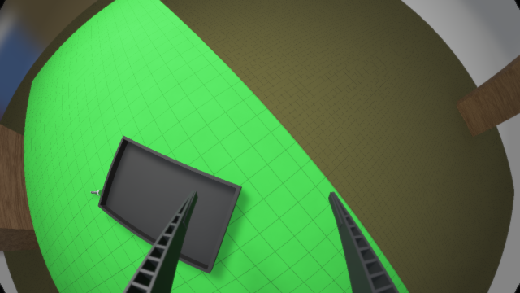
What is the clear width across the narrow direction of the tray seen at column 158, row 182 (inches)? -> 4.0
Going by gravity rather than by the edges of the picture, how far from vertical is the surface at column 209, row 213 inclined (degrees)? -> 90
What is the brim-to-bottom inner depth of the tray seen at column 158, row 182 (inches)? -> 0.5
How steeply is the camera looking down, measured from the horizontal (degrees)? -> 73
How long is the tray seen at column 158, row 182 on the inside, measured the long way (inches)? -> 6.8
